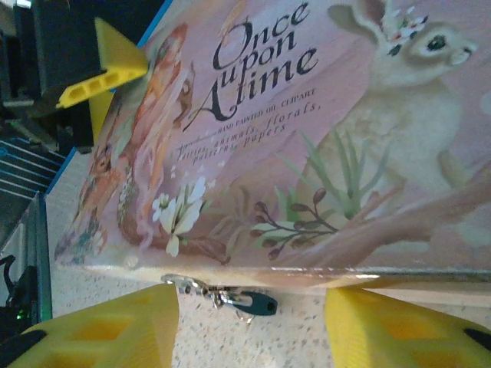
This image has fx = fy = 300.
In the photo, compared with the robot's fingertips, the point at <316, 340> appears lower.
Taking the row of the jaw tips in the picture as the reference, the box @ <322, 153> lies above it.
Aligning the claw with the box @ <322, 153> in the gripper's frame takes 0.019 metres to the right and 0.045 metres up.
